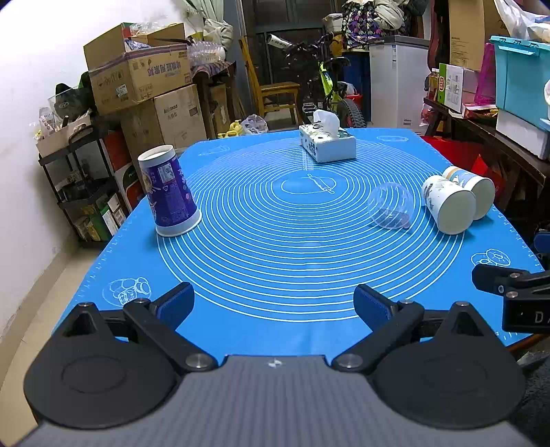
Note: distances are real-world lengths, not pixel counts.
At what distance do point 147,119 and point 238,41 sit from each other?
1429 mm

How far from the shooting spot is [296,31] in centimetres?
241.7

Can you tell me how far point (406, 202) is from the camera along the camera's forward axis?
1.209 feet

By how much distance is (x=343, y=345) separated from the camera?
0.671 feet

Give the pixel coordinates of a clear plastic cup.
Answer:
[391, 205]

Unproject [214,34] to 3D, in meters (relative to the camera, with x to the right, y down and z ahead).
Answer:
(-0.457, -1.412, 1.484)

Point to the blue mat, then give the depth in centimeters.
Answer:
(275,330), 22.7 centimeters

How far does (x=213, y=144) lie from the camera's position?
70.7 centimetres

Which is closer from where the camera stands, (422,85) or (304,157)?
(304,157)

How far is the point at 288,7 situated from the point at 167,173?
3162 millimetres

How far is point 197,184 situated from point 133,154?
81.9 centimetres

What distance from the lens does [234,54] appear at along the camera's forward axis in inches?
72.47

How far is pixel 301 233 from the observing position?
339mm

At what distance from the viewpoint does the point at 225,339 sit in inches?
8.82

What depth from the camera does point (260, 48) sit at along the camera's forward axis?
8.487ft

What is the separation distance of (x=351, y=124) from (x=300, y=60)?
0.801 m

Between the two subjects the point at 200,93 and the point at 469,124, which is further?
the point at 200,93

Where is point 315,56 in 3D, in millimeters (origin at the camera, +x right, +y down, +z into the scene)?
(246, -1030, 1326)

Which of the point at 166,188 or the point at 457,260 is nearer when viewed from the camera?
the point at 457,260
